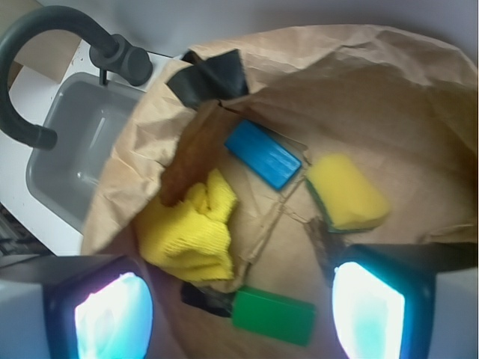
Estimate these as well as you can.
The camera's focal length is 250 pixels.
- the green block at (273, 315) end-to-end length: 63 millimetres
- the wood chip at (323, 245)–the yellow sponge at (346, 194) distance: 44 millimetres
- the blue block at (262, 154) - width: 30 millimetres
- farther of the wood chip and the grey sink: the grey sink
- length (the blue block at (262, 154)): 62 millimetres
